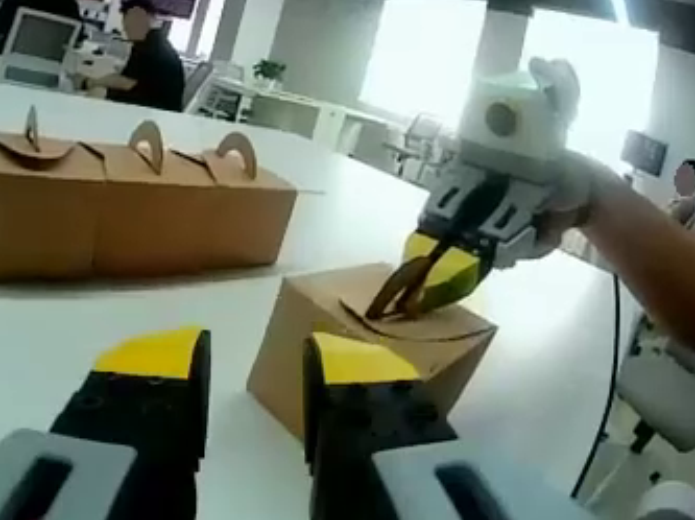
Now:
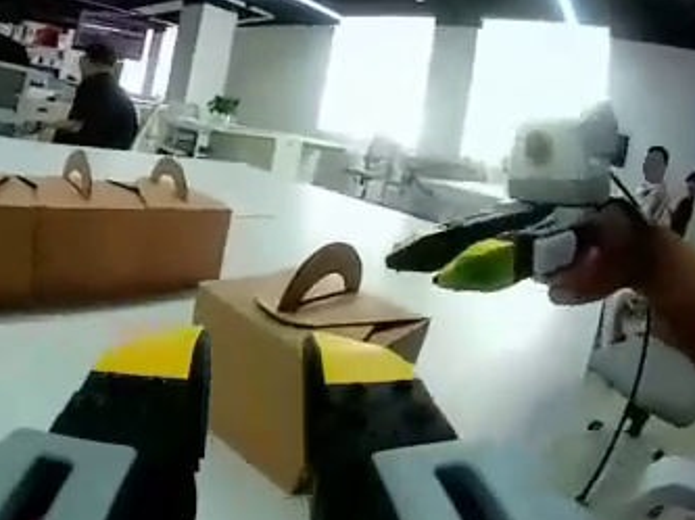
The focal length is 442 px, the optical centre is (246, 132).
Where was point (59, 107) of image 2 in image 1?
[104, 60]
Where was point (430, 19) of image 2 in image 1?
[482, 3]
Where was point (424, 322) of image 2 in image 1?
[491, 332]
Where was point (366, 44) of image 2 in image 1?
[416, 21]
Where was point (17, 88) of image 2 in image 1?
[64, 40]
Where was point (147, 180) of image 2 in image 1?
[214, 154]
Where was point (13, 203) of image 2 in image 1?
[84, 177]
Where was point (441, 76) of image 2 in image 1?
[489, 61]
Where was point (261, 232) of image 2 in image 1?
[314, 210]
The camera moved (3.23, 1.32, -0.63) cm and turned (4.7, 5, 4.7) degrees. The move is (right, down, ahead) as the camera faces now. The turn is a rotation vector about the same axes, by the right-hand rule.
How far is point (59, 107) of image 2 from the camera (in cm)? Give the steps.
In image 1: (104, 60)
Lens distortion: too large to triangulate
Estimated depth: about 284.9 cm
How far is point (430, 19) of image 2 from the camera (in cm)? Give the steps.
In image 1: (482, 3)
Lens distortion: too large to triangulate
Estimated depth: about 459.3 cm
